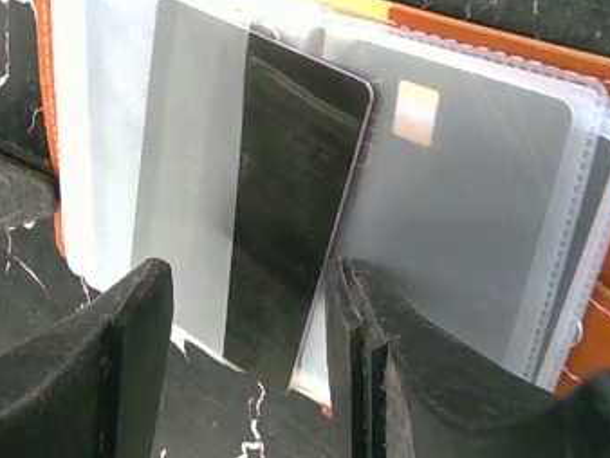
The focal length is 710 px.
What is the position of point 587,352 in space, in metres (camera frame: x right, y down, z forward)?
(0.051, 0.022, 0.131)

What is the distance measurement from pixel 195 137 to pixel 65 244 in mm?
64

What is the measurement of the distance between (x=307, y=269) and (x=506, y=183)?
0.05 m

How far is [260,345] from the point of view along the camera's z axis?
177mm

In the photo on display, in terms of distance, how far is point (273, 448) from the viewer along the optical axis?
20.8 cm

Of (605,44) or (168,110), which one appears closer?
(605,44)

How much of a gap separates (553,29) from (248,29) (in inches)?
2.32

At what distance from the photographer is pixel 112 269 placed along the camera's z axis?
196mm

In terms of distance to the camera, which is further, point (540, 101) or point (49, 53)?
point (49, 53)

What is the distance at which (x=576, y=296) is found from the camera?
0.413ft

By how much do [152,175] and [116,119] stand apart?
16 mm

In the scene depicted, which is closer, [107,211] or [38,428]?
[38,428]

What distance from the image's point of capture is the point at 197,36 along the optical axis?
0.495ft

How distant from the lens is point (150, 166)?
17.4 centimetres

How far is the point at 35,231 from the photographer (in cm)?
23.3

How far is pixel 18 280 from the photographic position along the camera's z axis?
25.1 cm

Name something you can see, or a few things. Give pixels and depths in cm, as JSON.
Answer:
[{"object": "dark credit card", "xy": [286, 202], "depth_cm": 15.4}]

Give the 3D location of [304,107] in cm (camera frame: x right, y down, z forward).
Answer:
(0.0, -2.5, 14.2)
